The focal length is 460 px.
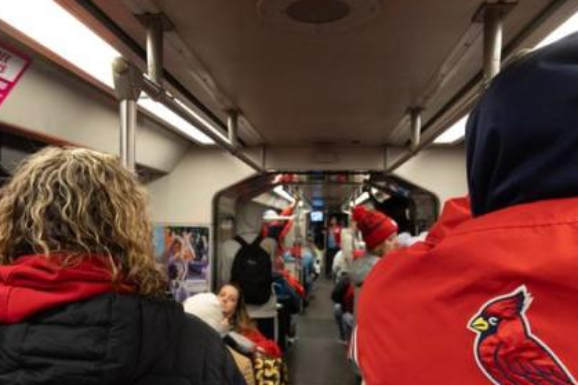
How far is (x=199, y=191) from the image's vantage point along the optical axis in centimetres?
600

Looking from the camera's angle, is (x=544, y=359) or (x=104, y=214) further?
(x=104, y=214)

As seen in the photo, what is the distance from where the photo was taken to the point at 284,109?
12.9ft

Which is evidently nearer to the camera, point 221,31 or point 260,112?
point 221,31

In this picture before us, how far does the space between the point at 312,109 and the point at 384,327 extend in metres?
3.16

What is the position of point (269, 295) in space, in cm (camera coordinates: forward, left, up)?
(579, 27, -137)

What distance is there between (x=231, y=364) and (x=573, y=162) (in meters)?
0.96

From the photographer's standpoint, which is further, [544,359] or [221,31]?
[221,31]

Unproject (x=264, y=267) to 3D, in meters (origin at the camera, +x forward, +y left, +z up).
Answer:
(5.56, 0.32, -0.95)

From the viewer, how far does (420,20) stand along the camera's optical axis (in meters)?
2.17

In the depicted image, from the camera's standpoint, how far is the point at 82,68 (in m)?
2.69

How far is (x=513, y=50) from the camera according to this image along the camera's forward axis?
2.45 metres

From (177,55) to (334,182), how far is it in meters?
4.44

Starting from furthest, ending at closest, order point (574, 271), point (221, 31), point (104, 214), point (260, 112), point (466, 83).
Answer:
point (260, 112) → point (466, 83) → point (221, 31) → point (104, 214) → point (574, 271)

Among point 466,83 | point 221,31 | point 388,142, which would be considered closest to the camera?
point 221,31

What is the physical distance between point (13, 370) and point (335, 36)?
6.68 feet

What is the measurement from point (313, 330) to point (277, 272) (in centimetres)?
215

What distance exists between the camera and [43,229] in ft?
3.87

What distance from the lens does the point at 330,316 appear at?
10819 mm

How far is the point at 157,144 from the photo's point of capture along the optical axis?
5147mm

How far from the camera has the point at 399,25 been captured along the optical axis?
224 cm

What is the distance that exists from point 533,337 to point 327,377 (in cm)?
597

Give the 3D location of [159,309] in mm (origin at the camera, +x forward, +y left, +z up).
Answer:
(1179, 350, -320)
